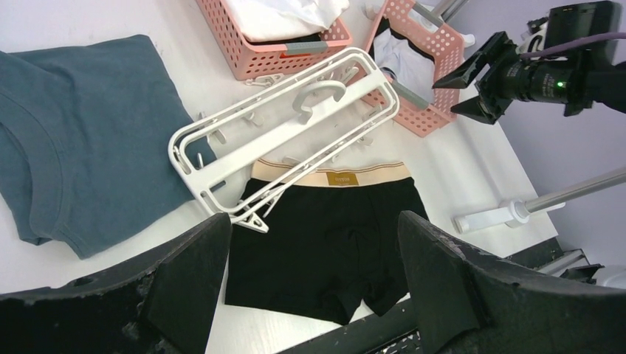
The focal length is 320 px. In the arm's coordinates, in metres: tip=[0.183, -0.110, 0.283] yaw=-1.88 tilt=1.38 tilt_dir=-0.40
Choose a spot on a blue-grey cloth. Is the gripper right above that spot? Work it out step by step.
Blue-grey cloth: at (92, 110)
Where the gripper would land: (222, 292)
Error right in the picture ≈ -0.176 m
Error up in the picture ≈ 0.185 m
Picture right, in the arm's axes = (cos(yaw), sin(yaw)) = (cos(-1.88), sin(-1.88)) = (-0.304, -0.953)
Picture up, in the arm's axes = (-sin(yaw), cos(yaw)) = (0.953, -0.304)
Move = error right * picture right + error up * picture up = -0.176 * (-0.304, -0.953) + 0.185 * (0.953, -0.304) = (0.230, 0.111) m
Target = tip + move = (0.183, -0.110) + (0.230, 0.111) = (0.413, 0.001) m
Length of the move = sqrt(0.230^2 + 0.111^2) = 0.255 m
Lined up (within 0.02 m)? 0.255 >= 0.02, so no
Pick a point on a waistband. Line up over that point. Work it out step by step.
Waistband: at (381, 173)
Where the gripper would land: (222, 292)
Error right in the picture ≈ 0.244 m
Error up in the picture ≈ 0.208 m
Picture right, in the arm's axes = (cos(yaw), sin(yaw)) = (cos(-1.88), sin(-1.88)) = (-0.304, -0.953)
Picture up, in the arm's axes = (-sin(yaw), cos(yaw)) = (0.953, -0.304)
Move = error right * picture right + error up * picture up = 0.244 * (-0.304, -0.953) + 0.208 * (0.953, -0.304) = (0.124, -0.296) m
Target = tip + move = (0.183, -0.110) + (0.124, -0.296) = (0.307, -0.406) m
Length of the move = sqrt(0.124^2 + (-0.296)^2) = 0.321 m
Already lined up (within 0.02 m)? 0.321 >= 0.02, so no
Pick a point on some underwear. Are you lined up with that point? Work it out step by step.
Underwear: at (322, 263)
Where the gripper would land: (222, 292)
Error right in the picture ≈ 0.130 m
Error up in the picture ≈ 0.044 m
Picture right, in the arm's axes = (cos(yaw), sin(yaw)) = (cos(-1.88), sin(-1.88)) = (-0.304, -0.953)
Picture up, in the arm's axes = (-sin(yaw), cos(yaw)) = (0.953, -0.304)
Move = error right * picture right + error up * picture up = 0.130 * (-0.304, -0.953) + 0.044 * (0.953, -0.304) = (0.002, -0.137) m
Target = tip + move = (0.183, -0.110) + (0.002, -0.137) = (0.185, -0.247) m
Length of the move = sqrt(0.002^2 + (-0.137)^2) = 0.137 m
Lined up (within 0.02 m)? 0.137 >= 0.02, so no
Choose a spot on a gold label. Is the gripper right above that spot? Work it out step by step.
Gold label: at (344, 178)
Where the gripper would land: (222, 292)
Error right in the picture ≈ 0.170 m
Error up in the picture ≈ 0.184 m
Picture right, in the arm's axes = (cos(yaw), sin(yaw)) = (cos(-1.88), sin(-1.88)) = (-0.304, -0.953)
Picture up, in the arm's axes = (-sin(yaw), cos(yaw)) = (0.953, -0.304)
Move = error right * picture right + error up * picture up = 0.170 * (-0.304, -0.953) + 0.184 * (0.953, -0.304) = (0.124, -0.218) m
Target = tip + move = (0.183, -0.110) + (0.124, -0.218) = (0.307, -0.328) m
Length of the move = sqrt(0.124^2 + (-0.218)^2) = 0.251 m
Lined up (within 0.02 m)? 0.251 >= 0.02, so no
